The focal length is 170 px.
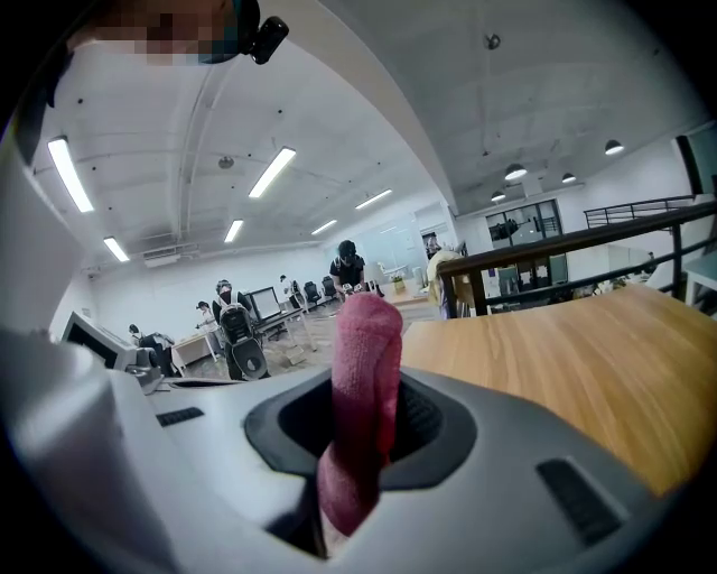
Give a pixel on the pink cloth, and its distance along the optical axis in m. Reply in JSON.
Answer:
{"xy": [363, 359], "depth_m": 0.077}

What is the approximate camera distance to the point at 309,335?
8.718ft

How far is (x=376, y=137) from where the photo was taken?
114.48 inches

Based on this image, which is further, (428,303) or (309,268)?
(309,268)

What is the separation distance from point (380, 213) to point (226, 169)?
14.583ft

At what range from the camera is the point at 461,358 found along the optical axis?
18.24 inches

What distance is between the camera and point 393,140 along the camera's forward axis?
3.086 metres

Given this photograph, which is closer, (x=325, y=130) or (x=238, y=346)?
(x=238, y=346)

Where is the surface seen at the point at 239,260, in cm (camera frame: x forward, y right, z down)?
(448.8, -385.4, -60.6)

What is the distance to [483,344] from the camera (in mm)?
478

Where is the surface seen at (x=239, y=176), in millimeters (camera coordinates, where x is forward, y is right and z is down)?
(2664, -2563, -2125)

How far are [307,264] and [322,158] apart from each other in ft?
12.171

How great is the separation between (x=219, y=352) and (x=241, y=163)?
417.8 cm

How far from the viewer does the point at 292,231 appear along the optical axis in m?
5.783

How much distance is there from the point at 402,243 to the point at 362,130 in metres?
3.429

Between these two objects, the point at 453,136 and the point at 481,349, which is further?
the point at 453,136

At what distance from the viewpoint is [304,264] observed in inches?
235.88

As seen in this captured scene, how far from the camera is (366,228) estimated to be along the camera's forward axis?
18.886 feet
